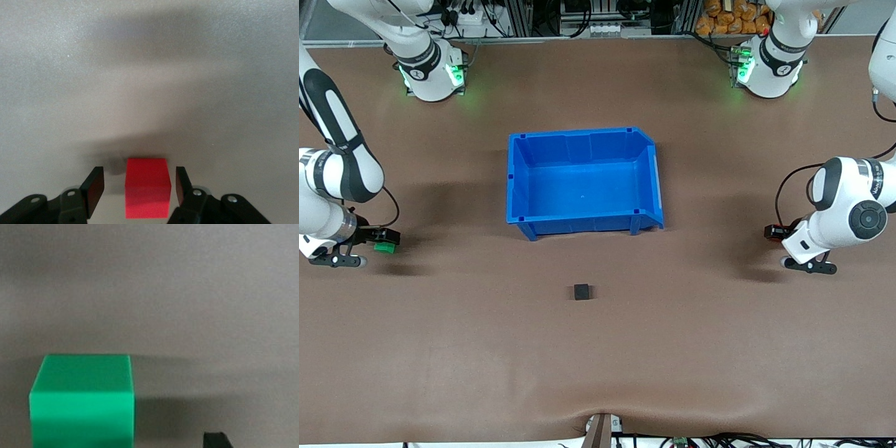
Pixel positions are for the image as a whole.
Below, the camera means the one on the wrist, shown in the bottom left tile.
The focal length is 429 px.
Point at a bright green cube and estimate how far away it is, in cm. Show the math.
Pixel: (82, 435)
Edges: (30, 419), (135, 419)
Apparent span = 135 − 30 = 105 px
Physical span ≈ 3.5 cm
Depth = focal length × physical span ÷ apparent span = 429 × 3.5 ÷ 105 = 14.3 cm
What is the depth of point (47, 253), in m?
0.163
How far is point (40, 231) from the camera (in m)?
0.161
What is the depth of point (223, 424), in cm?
17.9
